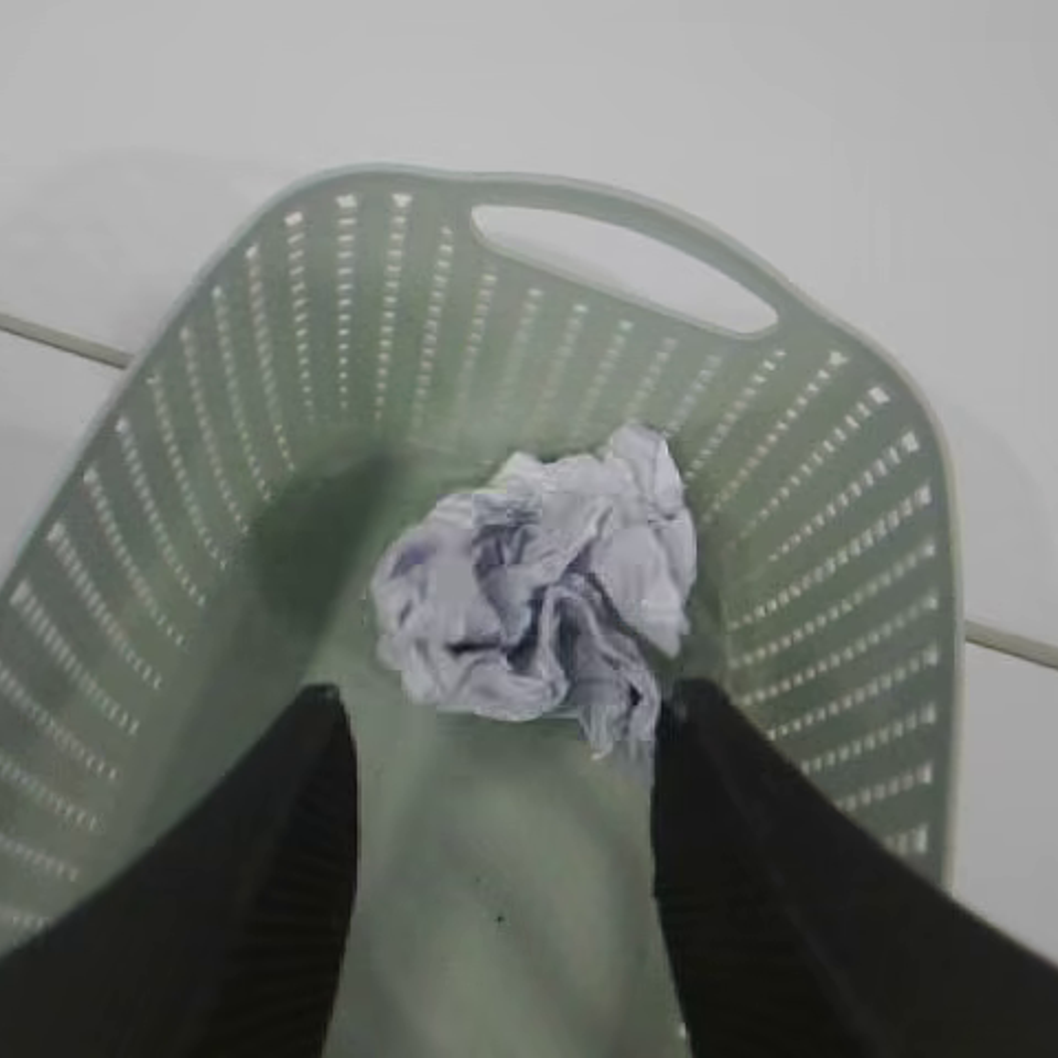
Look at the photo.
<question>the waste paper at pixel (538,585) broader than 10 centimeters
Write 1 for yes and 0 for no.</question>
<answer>0</answer>
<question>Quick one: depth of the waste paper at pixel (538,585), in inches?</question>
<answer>9.3 inches</answer>
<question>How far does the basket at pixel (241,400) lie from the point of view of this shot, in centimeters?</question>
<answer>23.6 centimeters</answer>
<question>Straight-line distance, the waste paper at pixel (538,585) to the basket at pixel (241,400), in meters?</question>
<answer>0.076 meters</answer>
